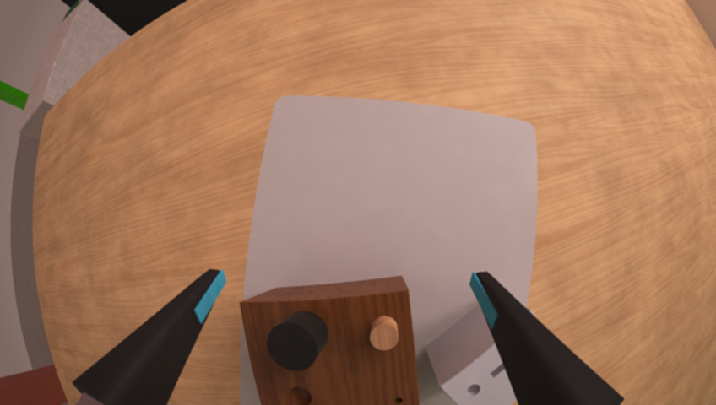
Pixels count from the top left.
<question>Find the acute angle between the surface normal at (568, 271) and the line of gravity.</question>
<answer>0°</answer>
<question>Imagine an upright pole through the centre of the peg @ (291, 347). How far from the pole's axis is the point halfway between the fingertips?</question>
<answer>51 millimeters</answer>
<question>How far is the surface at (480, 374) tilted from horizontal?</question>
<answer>0°</answer>
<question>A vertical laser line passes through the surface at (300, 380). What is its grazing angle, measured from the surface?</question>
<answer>90°</answer>
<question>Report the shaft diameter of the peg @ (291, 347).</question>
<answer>28 millimeters</answer>
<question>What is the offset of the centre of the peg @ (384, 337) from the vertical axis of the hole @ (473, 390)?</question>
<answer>72 millimeters</answer>
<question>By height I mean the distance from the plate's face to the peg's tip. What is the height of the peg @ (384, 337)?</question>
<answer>16 millimeters</answer>
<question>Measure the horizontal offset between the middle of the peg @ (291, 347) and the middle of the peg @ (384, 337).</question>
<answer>47 millimeters</answer>
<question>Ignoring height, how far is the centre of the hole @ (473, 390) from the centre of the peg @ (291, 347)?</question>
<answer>111 millimeters</answer>
